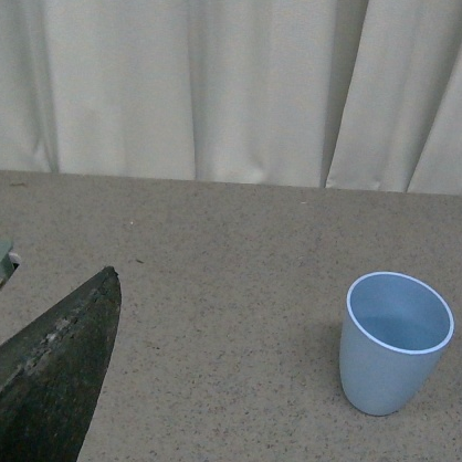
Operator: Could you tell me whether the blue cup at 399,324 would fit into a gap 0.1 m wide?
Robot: Yes.
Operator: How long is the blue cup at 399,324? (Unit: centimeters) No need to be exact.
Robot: around 11 cm
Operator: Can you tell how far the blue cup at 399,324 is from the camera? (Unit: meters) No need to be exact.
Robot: Roughly 0.38 m from the viewpoint.
